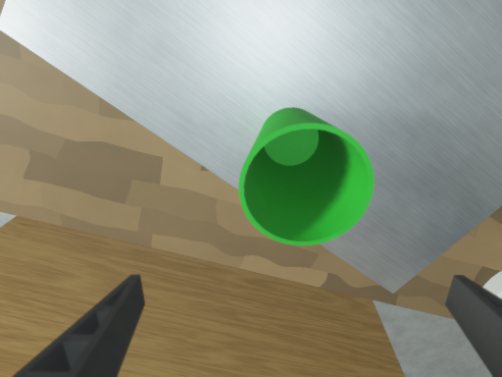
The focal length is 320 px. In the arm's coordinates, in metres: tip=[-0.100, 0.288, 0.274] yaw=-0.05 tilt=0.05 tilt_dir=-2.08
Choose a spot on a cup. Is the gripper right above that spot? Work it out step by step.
Cup: pixel (305, 180)
Where the gripper would land: (275, 143)
Error right in the image: about 0.023 m
Error up in the image: about -0.021 m
Image right, in the arm's axes = (cos(yaw), sin(yaw)) = (cos(-0.05), sin(-0.05)) = (0.999, -0.050)
Image up, in the arm's axes = (-sin(yaw), cos(yaw)) = (0.050, 0.999)
Move = error right * image right + error up * image up = 0.023 * (0.999, -0.050) + (-0.021) * (0.050, 0.999) = (0.022, -0.022) m
Target = tip + move = (-0.100, 0.288) + (0.022, -0.022) = (-0.078, 0.266) m
Distance to move = sqrt(0.022^2 + (-0.022)^2) = 0.031 m
Lined up (within 0.02 m)? 0.031 >= 0.02, so no
